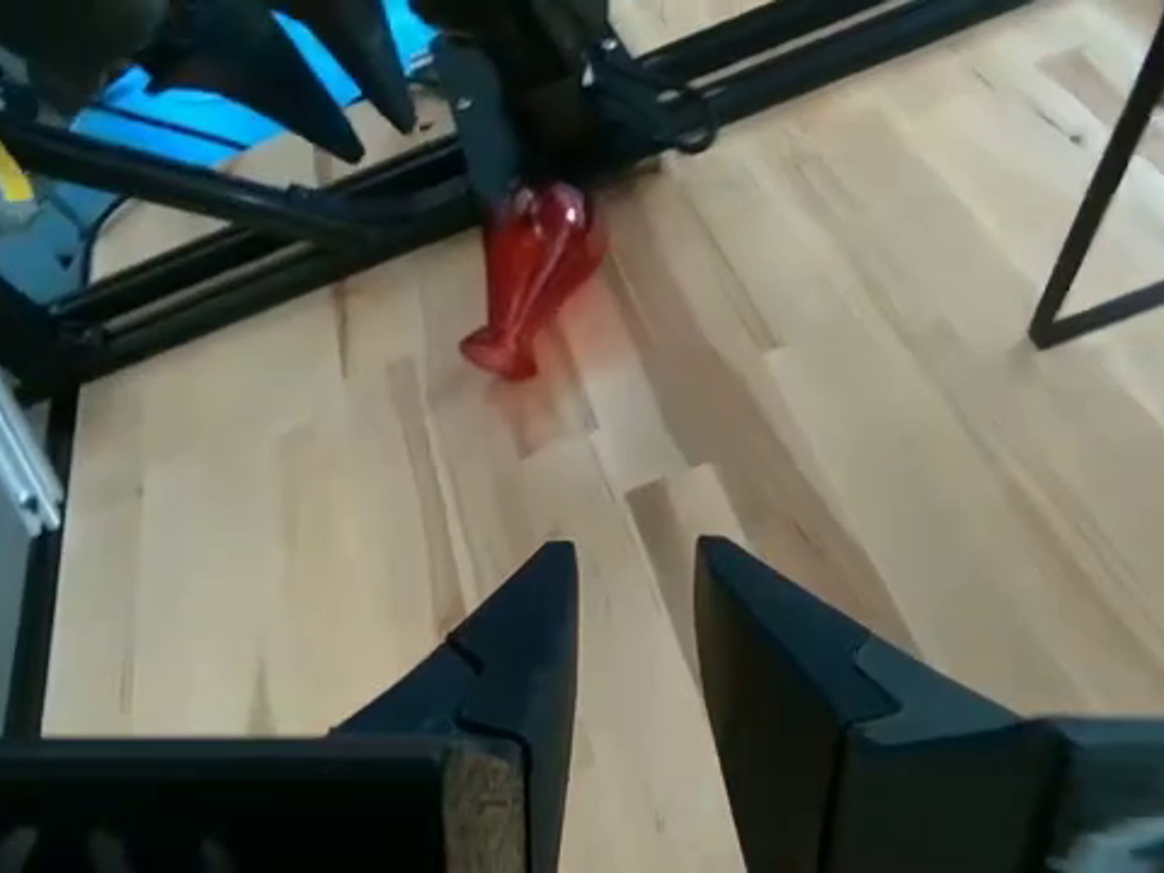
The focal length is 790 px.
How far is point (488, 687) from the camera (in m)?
0.065
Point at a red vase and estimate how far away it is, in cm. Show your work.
Position in the image: (541, 238)
Endpoints: (473, 360), (575, 189)
Size in the image = √((575 - 473)² + (360 - 189)²) = 199 px
True size ≈ 11.2 cm
Distance = focal length × true size / size in the image = 790 × 11.2 / 199 = 44.5 cm
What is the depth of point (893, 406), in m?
0.366
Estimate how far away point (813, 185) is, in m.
0.449
